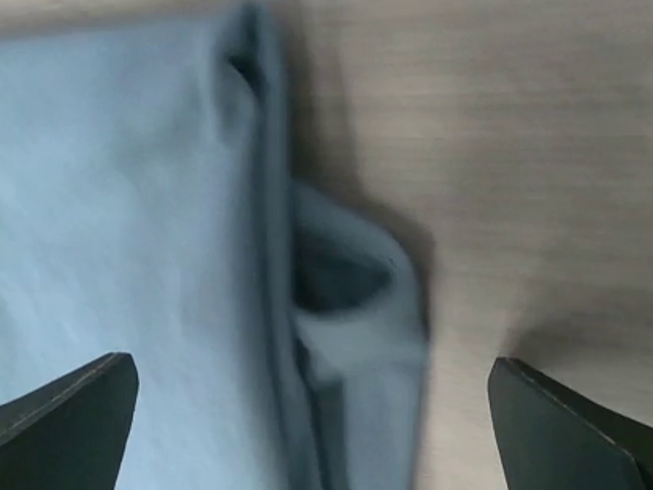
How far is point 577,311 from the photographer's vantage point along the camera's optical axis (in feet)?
0.443

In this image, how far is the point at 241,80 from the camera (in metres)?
0.146

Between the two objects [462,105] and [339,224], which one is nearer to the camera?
[462,105]

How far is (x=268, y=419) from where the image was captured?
0.165m

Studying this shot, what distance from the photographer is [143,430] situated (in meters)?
0.186

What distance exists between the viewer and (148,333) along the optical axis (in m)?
0.176

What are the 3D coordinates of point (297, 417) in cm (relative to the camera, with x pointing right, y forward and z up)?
(-0.8, 17.1, -4.9)

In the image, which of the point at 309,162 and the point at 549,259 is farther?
the point at 309,162

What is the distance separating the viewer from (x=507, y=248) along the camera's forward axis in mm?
138

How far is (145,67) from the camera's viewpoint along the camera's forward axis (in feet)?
0.506

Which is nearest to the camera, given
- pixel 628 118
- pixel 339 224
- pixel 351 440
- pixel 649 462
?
pixel 649 462

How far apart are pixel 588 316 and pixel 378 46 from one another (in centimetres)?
7.4

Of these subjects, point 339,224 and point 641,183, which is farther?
point 339,224

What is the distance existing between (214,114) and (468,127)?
5.7 cm

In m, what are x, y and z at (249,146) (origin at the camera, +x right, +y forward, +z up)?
(-0.018, 0.146, 0.023)

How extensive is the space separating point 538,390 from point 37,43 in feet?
0.501

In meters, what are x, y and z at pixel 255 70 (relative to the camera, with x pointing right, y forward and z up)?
(-0.016, 0.147, 0.040)

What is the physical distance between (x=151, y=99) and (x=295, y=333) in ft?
0.226

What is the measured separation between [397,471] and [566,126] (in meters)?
0.106

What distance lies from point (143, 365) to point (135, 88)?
0.078m

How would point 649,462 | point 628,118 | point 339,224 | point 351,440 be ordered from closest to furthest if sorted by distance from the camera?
point 649,462, point 628,118, point 339,224, point 351,440

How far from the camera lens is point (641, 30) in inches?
4.39

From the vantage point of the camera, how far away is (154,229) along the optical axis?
16.5 centimetres
